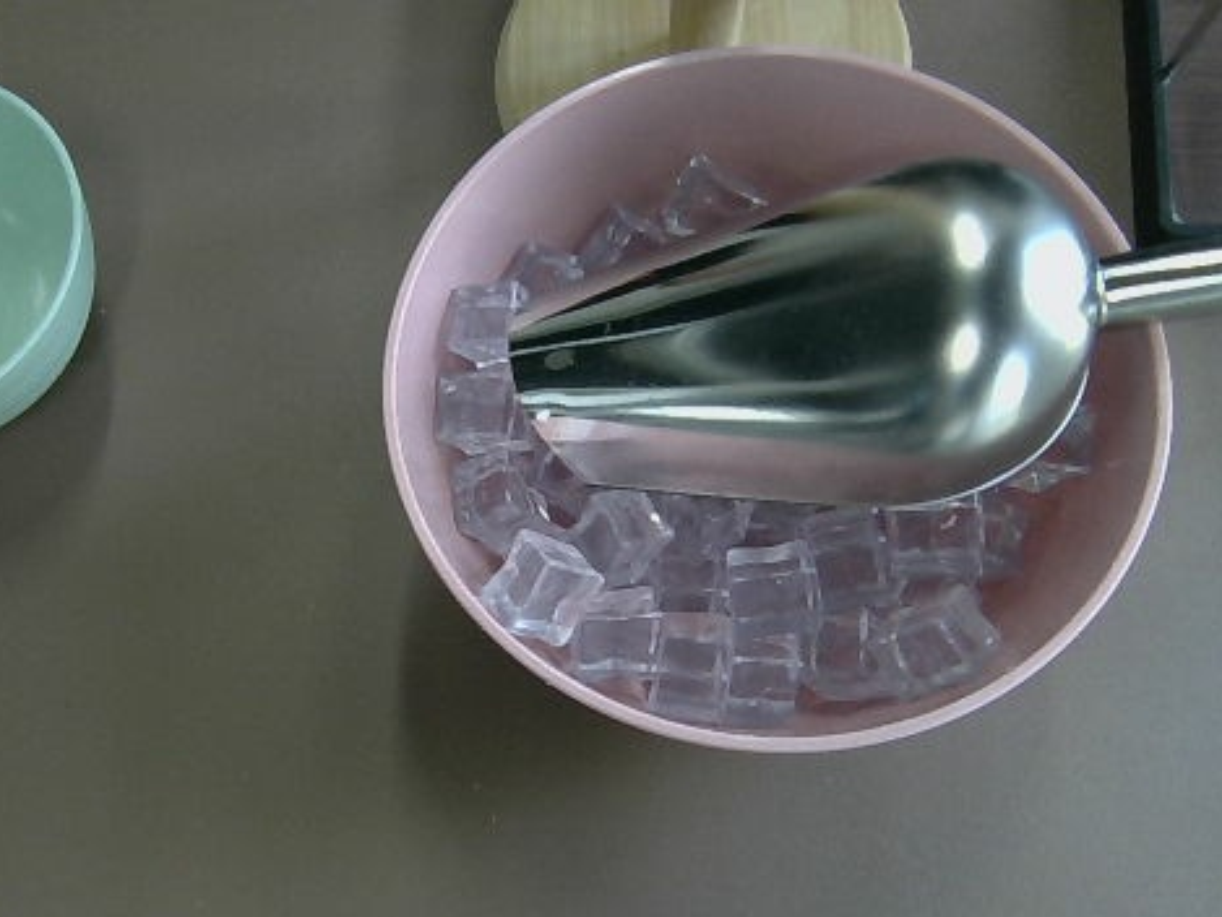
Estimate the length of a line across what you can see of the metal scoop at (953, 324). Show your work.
Physical size ≈ 16.4 cm
Edges: (562, 455), (1185, 247)
Size in the image = √((1185 - 562)² + (455 - 247)²) = 657 px
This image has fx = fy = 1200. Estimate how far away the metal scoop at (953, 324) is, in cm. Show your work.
Distance = focal length · physical size / size in the image = 1200 · 16.4 / 657 = 30.0 cm
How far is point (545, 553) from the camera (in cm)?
33.2
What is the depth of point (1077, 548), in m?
0.315
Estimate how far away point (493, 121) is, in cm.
44.6
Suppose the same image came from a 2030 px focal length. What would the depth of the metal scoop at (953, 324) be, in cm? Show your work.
Distance = focal length · physical size / size in the image = 2030 · 16.4 / 657 = 50.7 cm
